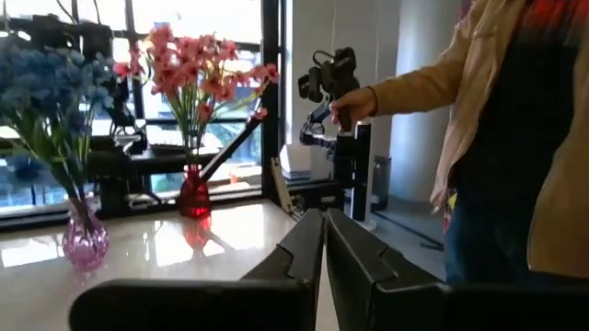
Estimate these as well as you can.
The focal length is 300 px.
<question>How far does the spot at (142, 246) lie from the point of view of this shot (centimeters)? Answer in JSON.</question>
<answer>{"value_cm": 52.8}</answer>
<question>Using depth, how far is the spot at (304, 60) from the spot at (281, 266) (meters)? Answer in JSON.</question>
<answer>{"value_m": 3.215}</answer>
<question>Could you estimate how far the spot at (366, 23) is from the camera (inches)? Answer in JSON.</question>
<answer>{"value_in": 121.8}</answer>
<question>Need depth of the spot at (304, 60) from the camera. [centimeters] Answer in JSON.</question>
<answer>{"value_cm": 306.9}</answer>
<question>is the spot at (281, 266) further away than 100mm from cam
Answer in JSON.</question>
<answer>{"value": false}</answer>
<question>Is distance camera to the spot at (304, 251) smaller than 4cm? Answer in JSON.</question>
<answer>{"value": false}</answer>
